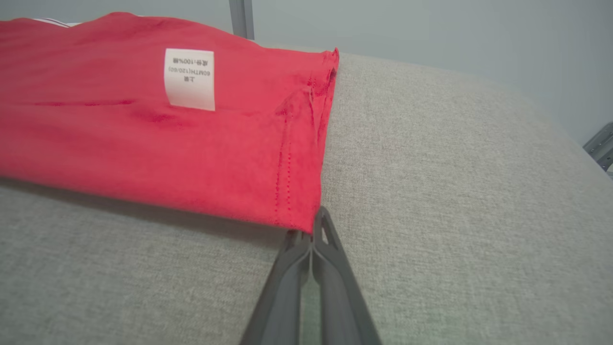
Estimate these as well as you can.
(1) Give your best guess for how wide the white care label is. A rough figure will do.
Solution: approx. 0.03 meters
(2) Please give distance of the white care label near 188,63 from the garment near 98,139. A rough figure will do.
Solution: approx. 0.06 meters
